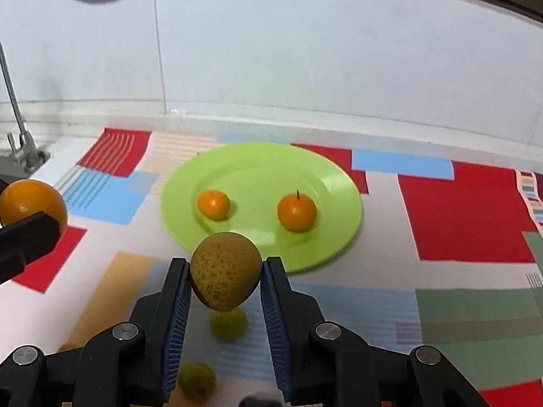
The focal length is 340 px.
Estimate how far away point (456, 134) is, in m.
0.405
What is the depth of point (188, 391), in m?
0.196
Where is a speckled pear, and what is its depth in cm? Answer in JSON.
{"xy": [223, 268], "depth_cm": 11.0}
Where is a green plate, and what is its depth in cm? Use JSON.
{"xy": [331, 184], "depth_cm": 38.4}
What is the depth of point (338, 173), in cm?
39.3
